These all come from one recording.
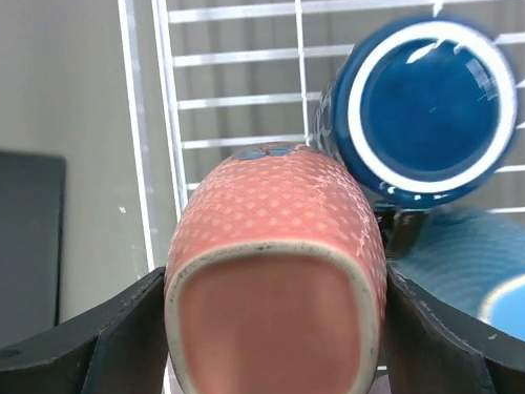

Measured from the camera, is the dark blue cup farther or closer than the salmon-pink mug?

farther

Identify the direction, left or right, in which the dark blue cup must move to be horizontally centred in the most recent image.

left

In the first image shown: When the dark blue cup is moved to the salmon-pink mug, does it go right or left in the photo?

left

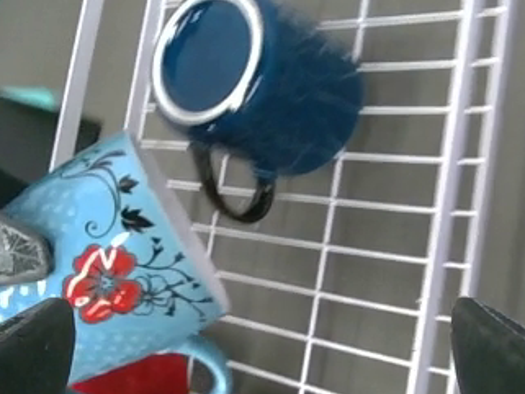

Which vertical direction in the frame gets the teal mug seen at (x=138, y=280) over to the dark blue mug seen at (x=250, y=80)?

up

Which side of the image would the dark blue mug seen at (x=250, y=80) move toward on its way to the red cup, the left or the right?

left

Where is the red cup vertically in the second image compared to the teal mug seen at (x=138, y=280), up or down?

down

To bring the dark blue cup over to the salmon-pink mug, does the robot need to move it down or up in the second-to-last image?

down

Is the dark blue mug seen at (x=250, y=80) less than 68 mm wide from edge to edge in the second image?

no

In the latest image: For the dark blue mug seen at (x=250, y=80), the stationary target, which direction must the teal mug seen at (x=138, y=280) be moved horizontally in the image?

right

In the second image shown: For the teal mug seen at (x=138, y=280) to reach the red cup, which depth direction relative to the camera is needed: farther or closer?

farther

